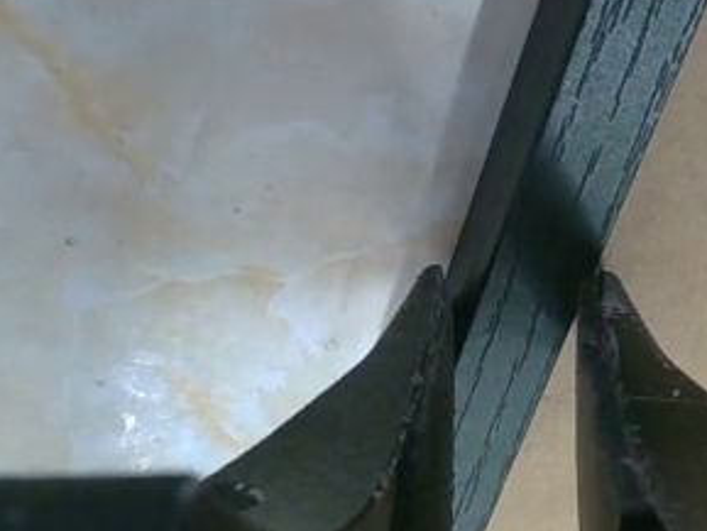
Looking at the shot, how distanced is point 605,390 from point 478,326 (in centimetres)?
4.6

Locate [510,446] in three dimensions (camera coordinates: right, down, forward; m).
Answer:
(0.024, 0.027, 0.162)

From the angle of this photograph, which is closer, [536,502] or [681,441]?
[681,441]

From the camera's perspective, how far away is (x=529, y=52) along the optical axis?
0.431 ft

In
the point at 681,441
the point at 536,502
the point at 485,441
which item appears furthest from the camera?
the point at 536,502

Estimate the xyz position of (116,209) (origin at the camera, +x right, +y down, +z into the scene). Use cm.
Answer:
(-3.1, -0.8, 14.6)

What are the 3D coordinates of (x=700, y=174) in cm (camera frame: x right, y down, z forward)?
(4.9, -1.3, 14.4)

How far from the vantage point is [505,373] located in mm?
150

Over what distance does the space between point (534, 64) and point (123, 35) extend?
0.165ft

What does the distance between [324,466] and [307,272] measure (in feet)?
0.24

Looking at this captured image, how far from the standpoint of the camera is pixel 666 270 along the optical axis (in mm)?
155

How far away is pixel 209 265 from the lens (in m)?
0.15

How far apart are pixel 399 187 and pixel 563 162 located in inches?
1.02

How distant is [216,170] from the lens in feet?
0.47

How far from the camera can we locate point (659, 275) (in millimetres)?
156

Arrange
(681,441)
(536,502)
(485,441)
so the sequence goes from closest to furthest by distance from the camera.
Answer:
1. (681,441)
2. (485,441)
3. (536,502)

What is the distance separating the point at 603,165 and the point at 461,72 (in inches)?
0.88

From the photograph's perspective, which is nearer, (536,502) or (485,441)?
(485,441)

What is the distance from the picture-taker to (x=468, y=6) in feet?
0.43

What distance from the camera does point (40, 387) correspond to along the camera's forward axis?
0.16 meters

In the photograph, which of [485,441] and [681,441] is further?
[485,441]

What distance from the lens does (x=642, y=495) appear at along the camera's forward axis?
7.5cm

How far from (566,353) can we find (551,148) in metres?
0.05
